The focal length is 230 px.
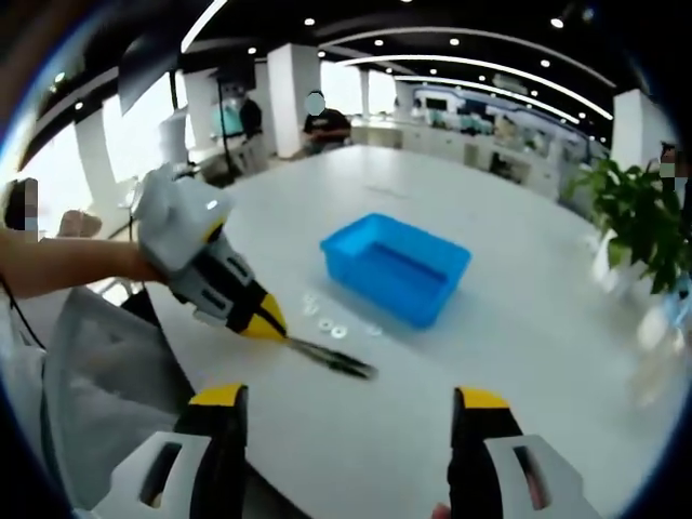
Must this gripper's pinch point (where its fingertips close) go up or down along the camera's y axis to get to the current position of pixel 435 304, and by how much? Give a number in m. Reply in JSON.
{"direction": "up", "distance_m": 0.032}

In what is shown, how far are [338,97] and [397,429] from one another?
525.6cm

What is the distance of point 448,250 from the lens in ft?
0.988

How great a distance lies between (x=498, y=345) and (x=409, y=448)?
0.164 m

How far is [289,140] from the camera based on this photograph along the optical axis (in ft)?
11.469

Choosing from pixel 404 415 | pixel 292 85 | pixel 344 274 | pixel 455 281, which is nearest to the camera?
pixel 404 415

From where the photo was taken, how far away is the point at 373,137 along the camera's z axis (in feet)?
9.854

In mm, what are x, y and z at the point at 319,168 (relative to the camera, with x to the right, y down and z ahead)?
(-105, -389, 763)

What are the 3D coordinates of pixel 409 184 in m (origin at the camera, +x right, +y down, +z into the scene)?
(0.178, -0.268, 0.620)

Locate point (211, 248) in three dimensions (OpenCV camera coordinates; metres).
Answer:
(-0.127, -0.026, 0.185)

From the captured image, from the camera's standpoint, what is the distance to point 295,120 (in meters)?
3.191

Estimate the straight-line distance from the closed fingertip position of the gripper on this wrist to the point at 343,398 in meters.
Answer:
0.092

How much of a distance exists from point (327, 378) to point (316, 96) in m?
2.300

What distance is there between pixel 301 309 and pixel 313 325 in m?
0.031

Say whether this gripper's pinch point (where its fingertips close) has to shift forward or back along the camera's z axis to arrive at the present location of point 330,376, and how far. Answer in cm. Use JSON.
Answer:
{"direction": "forward", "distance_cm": 9.0}

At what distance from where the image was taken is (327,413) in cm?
18.6

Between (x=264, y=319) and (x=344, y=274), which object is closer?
(x=264, y=319)

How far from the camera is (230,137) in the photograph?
55.83 inches

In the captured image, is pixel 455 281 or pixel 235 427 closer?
pixel 235 427

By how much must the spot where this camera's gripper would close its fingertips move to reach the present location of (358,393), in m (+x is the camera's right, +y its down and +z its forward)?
(0.005, 0.052, 0.076)

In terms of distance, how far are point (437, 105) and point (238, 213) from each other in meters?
4.874

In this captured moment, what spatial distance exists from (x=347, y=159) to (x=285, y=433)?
0.924 m

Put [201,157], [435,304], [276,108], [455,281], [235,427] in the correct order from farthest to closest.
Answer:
[276,108] > [201,157] > [455,281] > [435,304] > [235,427]

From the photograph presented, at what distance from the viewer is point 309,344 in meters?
0.243

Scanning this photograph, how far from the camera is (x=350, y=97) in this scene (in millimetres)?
3882

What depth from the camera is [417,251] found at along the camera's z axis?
1.104ft

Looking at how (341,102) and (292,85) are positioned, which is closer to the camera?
(292,85)
